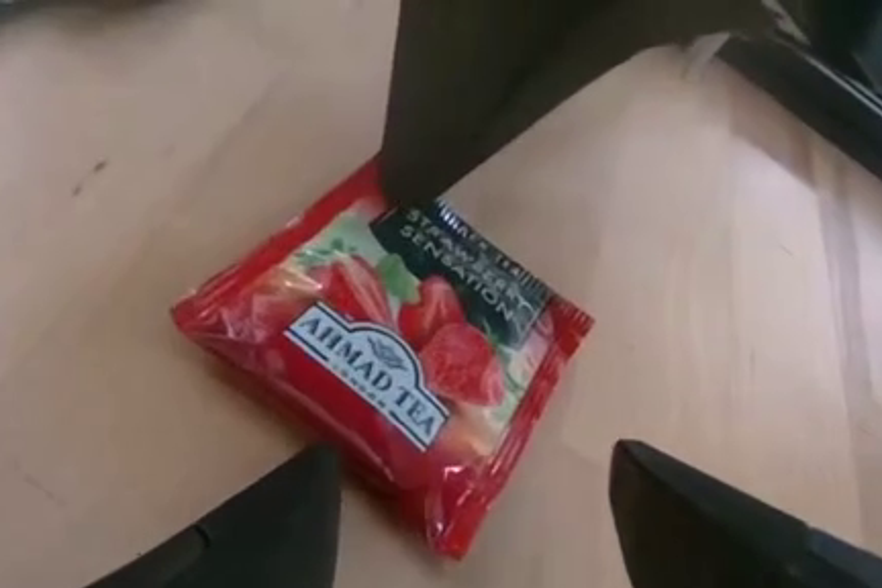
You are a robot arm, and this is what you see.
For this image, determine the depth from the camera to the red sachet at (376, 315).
~12.7 centimetres
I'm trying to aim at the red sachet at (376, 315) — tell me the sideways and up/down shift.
Left 1.5 centimetres, up 1.9 centimetres
